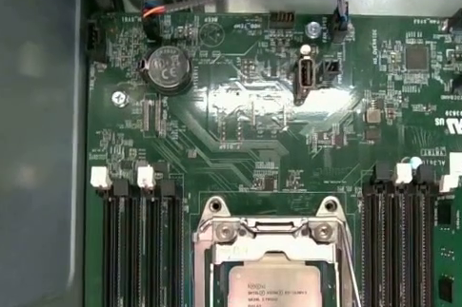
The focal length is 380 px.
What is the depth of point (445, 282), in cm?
16.8
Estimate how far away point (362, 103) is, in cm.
18.5
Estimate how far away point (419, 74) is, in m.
0.186
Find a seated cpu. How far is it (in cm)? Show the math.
Position in the image: (274, 304)
Edges: (226, 303), (321, 302)
Size in the image = √((321 − 226)² + (303 − 302)²) = 95 px
Actual size ≈ 4.3 cm
Distance = focal length × actual size / size in the image = 380 × 4.3 / 95 = 17.2 cm
